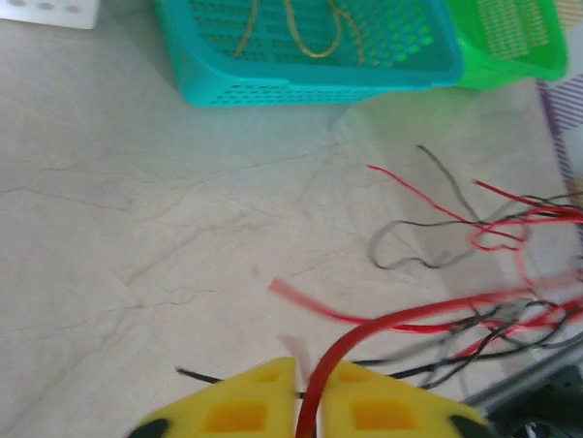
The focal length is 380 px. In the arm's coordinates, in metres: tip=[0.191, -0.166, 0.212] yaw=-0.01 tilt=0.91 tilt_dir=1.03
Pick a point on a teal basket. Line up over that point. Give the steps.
Teal basket: at (412, 52)
Going straight down, the gripper lands at: (145, 361)
Gap right in the picture ~ 0.191 m
Gap up in the picture ~ 0.275 m
Picture right, in the arm's axes = (cos(yaw), sin(yaw)) = (cos(-0.01), sin(-0.01)) = (1.000, -0.010)
Picture up, in the arm's axes = (-sin(yaw), cos(yaw)) = (0.010, 1.000)
Move = gap right * picture right + gap up * picture up = 0.191 * (1.000, -0.010) + 0.275 * (0.010, 1.000) = (0.194, 0.273) m
Goal = tip + move = (0.191, -0.166) + (0.194, 0.273) = (0.385, 0.107) m
Length of the move = sqrt(0.194**2 + 0.273**2) = 0.335 m
Lined up before the move (within 0.02 m)? 0.335 >= 0.02, so no
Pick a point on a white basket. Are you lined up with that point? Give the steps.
White basket: at (54, 15)
Going straight down, the gripper lands at: (145, 361)
Gap right in the picture ~ -0.086 m
Gap up in the picture ~ 0.219 m
Picture right, in the arm's axes = (cos(yaw), sin(yaw)) = (cos(-0.01), sin(-0.01)) = (1.000, -0.010)
Picture up, in the arm's axes = (-sin(yaw), cos(yaw)) = (0.010, 1.000)
Move = gap right * picture right + gap up * picture up = -0.086 * (1.000, -0.010) + 0.219 * (0.010, 1.000) = (-0.084, 0.220) m
Goal = tip + move = (0.191, -0.166) + (-0.084, 0.220) = (0.107, 0.054) m
Length of the move = sqrt((-0.084)**2 + 0.220**2) = 0.235 m
Lined up (within 0.02 m)? 0.235 >= 0.02, so no
